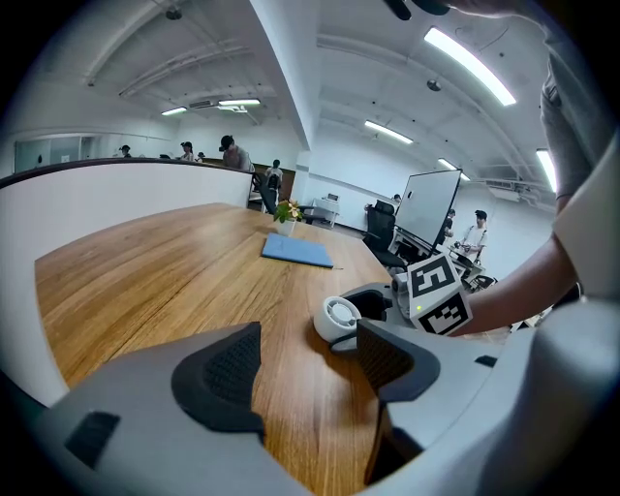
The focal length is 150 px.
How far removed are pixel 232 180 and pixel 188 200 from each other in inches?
17.24

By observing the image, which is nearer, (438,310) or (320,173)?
(438,310)

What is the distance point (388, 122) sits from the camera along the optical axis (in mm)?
2854

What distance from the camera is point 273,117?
3868mm

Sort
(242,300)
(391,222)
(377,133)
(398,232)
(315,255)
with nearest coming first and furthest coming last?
(242,300) → (315,255) → (391,222) → (398,232) → (377,133)

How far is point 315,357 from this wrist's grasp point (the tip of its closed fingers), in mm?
119

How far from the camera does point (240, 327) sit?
7.6 cm

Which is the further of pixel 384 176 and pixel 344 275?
pixel 384 176

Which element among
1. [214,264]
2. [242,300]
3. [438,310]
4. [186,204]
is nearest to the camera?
[438,310]

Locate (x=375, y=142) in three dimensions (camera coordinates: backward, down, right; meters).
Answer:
(-3.853, -3.409, 2.082)

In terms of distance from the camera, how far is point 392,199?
442.5 centimetres

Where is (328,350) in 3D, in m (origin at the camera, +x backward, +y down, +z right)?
(-0.192, 0.151, 0.028)

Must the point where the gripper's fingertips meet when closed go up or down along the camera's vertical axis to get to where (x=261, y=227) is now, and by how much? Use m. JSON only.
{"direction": "up", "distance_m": 0.153}

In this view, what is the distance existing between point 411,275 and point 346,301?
0.375ft

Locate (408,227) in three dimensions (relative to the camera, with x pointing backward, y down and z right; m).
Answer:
(-1.904, -0.325, 1.437)

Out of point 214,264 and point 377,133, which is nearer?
point 214,264

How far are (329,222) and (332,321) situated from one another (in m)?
4.805

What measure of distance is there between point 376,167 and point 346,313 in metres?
5.216

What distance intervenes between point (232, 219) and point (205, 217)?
0.412ft

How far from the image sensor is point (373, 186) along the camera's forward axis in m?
4.372

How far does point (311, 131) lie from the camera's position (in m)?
3.185

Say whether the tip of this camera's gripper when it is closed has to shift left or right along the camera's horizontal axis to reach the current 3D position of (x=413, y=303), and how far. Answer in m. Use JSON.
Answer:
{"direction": "right", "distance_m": 0.110}

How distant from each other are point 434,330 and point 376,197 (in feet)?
16.952

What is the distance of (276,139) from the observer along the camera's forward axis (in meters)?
4.160

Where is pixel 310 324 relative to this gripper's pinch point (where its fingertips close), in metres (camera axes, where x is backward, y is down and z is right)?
(-0.123, 0.074, -0.008)

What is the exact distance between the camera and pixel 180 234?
376 mm

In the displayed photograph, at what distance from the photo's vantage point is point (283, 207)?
1.834ft
